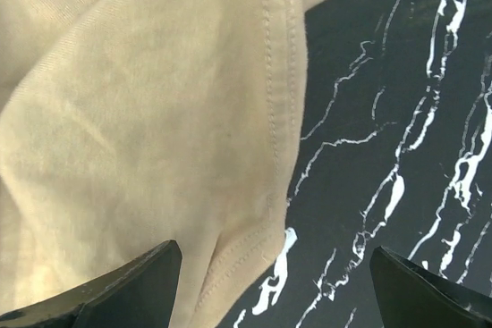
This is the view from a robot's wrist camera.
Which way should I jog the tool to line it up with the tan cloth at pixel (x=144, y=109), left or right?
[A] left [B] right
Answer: A
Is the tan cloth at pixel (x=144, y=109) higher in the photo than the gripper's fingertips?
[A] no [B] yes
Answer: B
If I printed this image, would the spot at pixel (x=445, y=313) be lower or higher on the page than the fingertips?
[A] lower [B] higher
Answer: A
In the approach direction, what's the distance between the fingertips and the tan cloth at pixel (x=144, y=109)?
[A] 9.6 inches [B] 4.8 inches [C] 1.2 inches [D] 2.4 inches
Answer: C
